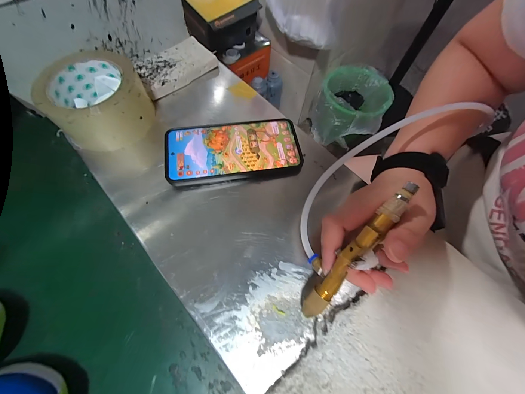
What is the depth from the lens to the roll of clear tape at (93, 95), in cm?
27.2
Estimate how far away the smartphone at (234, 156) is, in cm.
27.5
